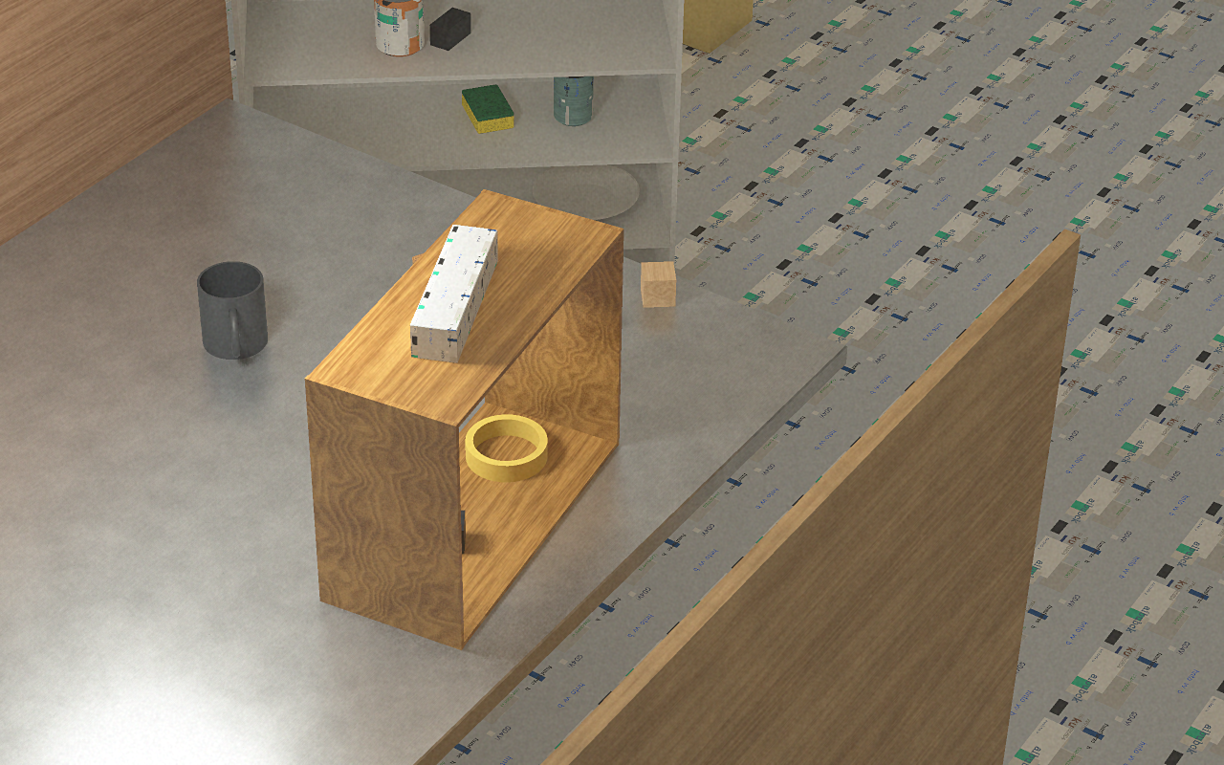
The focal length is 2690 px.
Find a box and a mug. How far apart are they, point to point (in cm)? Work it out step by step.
Box: at (454, 294), depth ≈ 274.9 cm
Mug: at (232, 310), depth ≈ 316.8 cm
Offset across the image ≈ 28.6 cm
Depth offset = 316.8 − 274.9 = 41.9 cm
Straight-line distance = √(offset across the image² + depth offset²) = √(28.6² + 41.9²) = 50.7 cm
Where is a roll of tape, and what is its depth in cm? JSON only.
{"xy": [508, 428], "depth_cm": 309.9}
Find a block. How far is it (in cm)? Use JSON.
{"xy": [658, 284], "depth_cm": 329.9}
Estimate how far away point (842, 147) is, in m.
4.832
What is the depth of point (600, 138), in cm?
423.0
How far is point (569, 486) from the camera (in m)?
3.034
